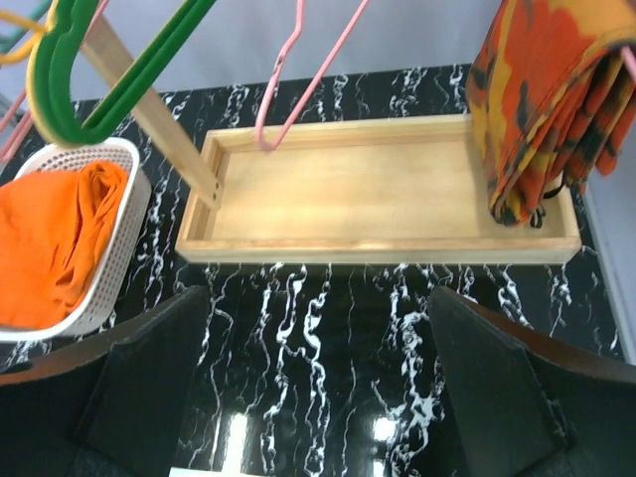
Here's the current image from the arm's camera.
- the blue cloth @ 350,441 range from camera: no blue cloth in this image
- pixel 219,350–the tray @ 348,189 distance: 0.321m
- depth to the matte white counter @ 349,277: no matte white counter visible
